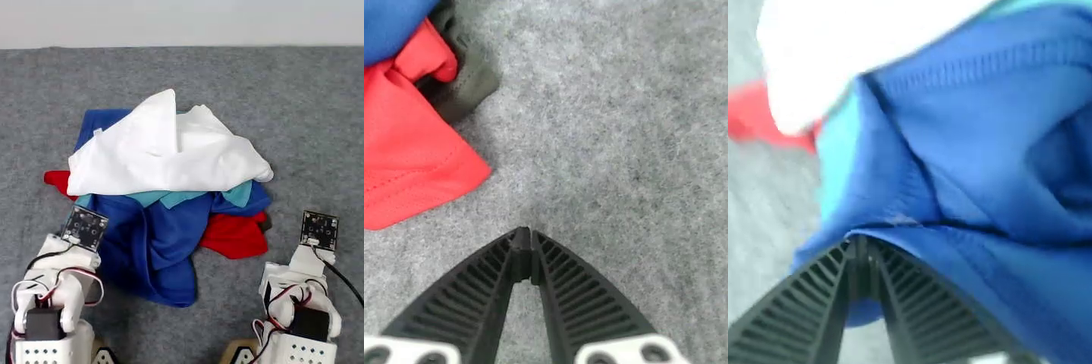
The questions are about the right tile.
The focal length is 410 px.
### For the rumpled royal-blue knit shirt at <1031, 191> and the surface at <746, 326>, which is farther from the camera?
The rumpled royal-blue knit shirt at <1031, 191>, I'd say.

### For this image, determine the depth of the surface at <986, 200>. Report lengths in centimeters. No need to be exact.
Roughly 12 centimeters from the viewpoint.

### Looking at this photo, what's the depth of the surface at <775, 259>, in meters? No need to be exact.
It's about 0.19 meters away.

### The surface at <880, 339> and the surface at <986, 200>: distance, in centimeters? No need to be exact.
It's about 8 centimeters.

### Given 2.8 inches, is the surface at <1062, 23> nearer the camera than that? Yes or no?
no

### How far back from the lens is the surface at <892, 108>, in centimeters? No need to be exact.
Somewhere near 12 centimeters.

